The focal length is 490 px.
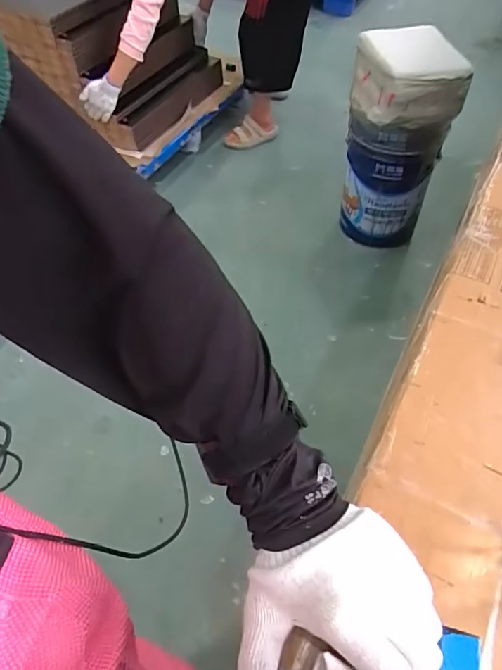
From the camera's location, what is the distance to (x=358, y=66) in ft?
4.25

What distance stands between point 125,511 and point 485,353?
950 millimetres

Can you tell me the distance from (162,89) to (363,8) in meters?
1.13

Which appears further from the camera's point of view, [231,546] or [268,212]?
[268,212]

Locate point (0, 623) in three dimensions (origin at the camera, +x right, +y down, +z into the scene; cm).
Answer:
(-17.3, 20.0, 33.5)

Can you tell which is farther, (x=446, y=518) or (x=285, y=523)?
(x=446, y=518)

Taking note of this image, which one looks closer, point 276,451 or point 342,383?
point 276,451

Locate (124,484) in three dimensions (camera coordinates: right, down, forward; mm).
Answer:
(-306, 363, 1176)

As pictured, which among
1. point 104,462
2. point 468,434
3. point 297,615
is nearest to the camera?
point 297,615

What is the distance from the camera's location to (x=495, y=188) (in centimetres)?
56.9

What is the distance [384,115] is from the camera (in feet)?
3.87

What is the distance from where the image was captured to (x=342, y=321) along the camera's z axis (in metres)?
1.46

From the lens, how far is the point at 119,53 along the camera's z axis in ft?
5.02

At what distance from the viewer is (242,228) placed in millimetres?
1799

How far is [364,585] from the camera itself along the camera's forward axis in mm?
287

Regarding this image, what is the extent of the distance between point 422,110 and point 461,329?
911mm

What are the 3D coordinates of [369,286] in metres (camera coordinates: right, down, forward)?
(0.390, -0.159, 1.586)

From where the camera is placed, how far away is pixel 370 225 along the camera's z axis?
1506 millimetres

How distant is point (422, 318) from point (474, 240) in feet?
0.42

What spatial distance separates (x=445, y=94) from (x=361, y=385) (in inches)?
31.21

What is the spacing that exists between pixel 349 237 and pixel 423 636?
1446 mm

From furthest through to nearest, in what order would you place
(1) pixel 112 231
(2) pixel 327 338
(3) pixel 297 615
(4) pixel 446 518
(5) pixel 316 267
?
(5) pixel 316 267, (2) pixel 327 338, (4) pixel 446 518, (3) pixel 297 615, (1) pixel 112 231

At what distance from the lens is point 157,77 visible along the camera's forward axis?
1707 millimetres
